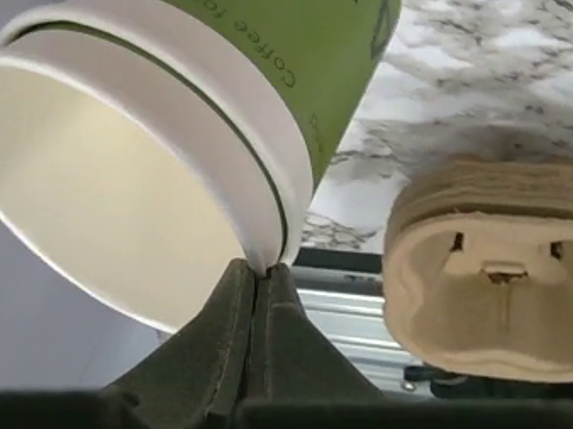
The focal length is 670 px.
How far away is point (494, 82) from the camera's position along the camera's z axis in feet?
0.98

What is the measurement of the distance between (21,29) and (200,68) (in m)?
0.04

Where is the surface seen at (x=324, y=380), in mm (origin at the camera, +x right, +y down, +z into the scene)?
(5, 20, 82)

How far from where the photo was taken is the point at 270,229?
0.14 meters

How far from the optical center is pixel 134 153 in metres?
0.18

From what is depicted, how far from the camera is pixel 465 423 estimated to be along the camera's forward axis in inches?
1.31

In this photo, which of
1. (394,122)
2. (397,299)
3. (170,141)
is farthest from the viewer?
(394,122)

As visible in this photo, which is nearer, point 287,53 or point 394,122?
point 287,53

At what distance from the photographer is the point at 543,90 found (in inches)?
11.58

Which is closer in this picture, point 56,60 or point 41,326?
point 56,60

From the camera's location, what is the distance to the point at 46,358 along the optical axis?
1.154ft

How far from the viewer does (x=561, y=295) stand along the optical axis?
0.32 meters

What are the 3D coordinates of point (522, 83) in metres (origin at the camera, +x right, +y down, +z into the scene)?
(0.106, -0.059, 0.295)

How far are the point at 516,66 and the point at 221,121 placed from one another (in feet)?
0.67

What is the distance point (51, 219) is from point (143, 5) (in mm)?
65

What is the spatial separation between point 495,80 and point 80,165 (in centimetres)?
19.9

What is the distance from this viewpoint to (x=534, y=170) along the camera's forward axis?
10.61 inches

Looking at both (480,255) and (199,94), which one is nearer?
(199,94)

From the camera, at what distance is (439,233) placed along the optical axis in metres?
0.29

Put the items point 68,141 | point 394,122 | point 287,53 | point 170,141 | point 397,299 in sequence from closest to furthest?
1. point 170,141
2. point 287,53
3. point 68,141
4. point 397,299
5. point 394,122

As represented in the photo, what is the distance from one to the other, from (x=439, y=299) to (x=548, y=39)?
13.0cm

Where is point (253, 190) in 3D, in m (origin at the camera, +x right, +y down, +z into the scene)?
(-0.006, -0.005, 0.130)

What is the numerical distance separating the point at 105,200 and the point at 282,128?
0.208ft
